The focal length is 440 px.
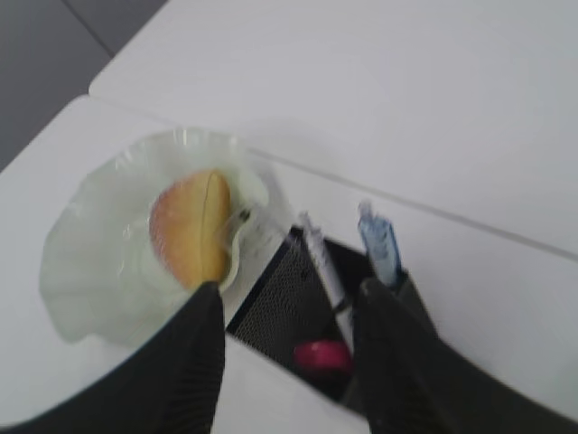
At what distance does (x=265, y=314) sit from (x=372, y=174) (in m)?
0.18

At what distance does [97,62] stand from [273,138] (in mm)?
811

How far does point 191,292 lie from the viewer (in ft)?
1.16

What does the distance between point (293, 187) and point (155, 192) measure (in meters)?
0.15

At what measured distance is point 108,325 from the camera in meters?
0.35

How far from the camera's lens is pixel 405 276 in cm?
20.8

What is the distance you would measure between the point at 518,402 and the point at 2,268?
0.57 metres

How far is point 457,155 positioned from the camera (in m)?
0.36

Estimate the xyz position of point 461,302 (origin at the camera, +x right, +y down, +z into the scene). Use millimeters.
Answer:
(114, 69, 298)

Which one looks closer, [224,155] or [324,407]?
[324,407]

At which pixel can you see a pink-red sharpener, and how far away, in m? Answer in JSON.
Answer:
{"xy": [324, 354], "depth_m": 0.268}

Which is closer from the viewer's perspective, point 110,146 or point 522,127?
point 522,127

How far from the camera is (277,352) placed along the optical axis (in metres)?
0.27

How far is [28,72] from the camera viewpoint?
3.185 feet

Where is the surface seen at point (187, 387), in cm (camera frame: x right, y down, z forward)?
(-1.9, 3.4, 8.1)

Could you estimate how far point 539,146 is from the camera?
34.1cm

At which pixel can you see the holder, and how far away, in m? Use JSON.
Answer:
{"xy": [298, 307], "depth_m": 0.276}

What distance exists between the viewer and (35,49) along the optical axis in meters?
0.96

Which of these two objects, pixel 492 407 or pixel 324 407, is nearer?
pixel 492 407

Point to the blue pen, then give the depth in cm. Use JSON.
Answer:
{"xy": [378, 242], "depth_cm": 19.0}
